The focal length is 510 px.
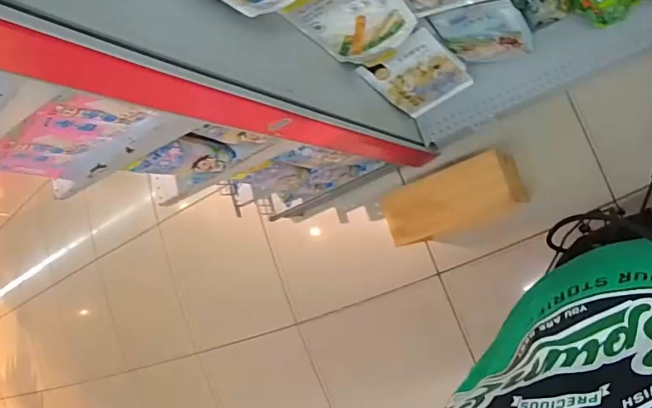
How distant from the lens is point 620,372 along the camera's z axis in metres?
0.28

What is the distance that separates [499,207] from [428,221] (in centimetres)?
19.4

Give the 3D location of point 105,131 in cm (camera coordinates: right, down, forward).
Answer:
(-38.1, -10.7, 80.7)

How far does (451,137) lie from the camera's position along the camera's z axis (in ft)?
4.64

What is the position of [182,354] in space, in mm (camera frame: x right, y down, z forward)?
(-659, 659, 2133)

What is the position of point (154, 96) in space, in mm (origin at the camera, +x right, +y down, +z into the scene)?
(-262, -147, 723)

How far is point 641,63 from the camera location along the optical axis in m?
1.14

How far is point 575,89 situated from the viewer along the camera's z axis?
1.24 metres

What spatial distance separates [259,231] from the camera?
1.87 meters

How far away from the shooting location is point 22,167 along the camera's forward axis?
885 mm

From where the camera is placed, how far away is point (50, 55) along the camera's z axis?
549 millimetres

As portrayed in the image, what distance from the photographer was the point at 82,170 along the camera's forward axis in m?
0.92

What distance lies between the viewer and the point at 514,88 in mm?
1280
